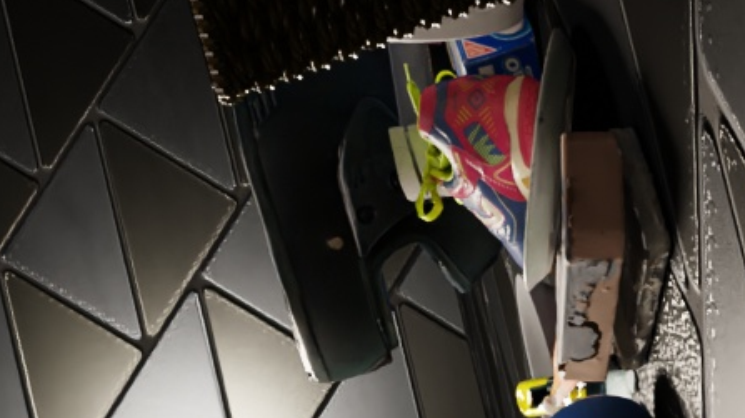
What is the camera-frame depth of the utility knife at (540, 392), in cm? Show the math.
Edge pixels: (514, 400), (636, 387)
Actual span parallel to the image plane ≈ 8.6 cm
Apparent span = sqrt((636 - 514)^2 + (400 - 387)^2) = 123 px
Focal length ≈ 1530 px
Depth = focal length * actual span / apparent span = 1530 * 8.6 / 123 = 107.0 cm
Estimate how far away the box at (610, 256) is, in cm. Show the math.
Edge pixels: (612, 131), (602, 381)
Actual span parallel to the image plane ≈ 14.2 cm
Apparent span = sqrt((612 - 602)^2 + (381 - 131)^2) = 250 px
Depth = focal length * actual span / apparent span = 1530 * 14.2 / 250 = 86.9 cm
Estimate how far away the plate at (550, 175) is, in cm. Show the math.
Edge pixels: (560, 27), (535, 287)
Actual span parallel to the image plane ≈ 15.5 cm
Apparent span = sqrt((560 - 535)^2 + (287 - 27)^2) = 261 px
Depth = focal length * actual span / apparent span = 1530 * 15.5 / 261 = 90.9 cm
